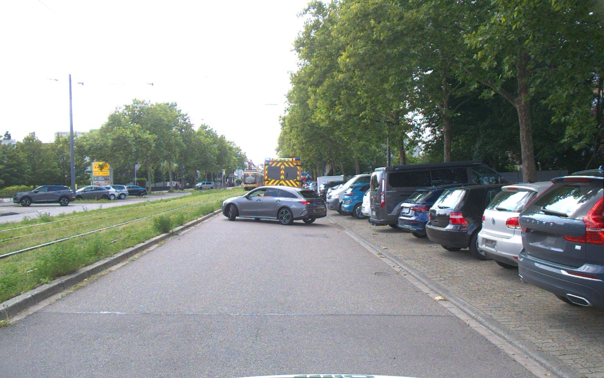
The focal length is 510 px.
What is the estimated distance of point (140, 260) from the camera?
1012 cm

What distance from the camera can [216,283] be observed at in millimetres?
7893

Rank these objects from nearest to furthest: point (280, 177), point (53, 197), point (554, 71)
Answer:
1. point (554, 71)
2. point (280, 177)
3. point (53, 197)

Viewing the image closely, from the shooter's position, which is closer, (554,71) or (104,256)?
(104,256)

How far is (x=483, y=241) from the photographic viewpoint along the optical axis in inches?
335

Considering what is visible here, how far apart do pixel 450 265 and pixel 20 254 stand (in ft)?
29.0

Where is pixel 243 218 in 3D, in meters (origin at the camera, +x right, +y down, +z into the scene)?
(-2.81, 1.35, 22.31)

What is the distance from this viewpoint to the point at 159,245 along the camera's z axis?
40.2ft

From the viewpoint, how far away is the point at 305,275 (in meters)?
8.86

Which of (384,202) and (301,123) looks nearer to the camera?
(384,202)

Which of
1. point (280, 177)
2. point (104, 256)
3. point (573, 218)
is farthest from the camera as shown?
point (280, 177)

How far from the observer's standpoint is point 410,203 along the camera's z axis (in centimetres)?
1356

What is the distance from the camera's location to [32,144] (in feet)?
178

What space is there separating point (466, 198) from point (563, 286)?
5.13 metres

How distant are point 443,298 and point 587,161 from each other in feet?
74.5

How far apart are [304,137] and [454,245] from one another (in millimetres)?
48533

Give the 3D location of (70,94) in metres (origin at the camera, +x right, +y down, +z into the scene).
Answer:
(-21.77, -8.06, 46.80)

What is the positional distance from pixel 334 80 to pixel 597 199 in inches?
628

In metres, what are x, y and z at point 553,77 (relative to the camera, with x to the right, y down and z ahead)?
(7.72, -3.24, 15.93)

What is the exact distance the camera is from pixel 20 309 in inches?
236

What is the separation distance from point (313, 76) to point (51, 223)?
11891mm

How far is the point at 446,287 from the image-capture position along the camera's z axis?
25.3 ft

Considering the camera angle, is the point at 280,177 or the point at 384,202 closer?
the point at 384,202
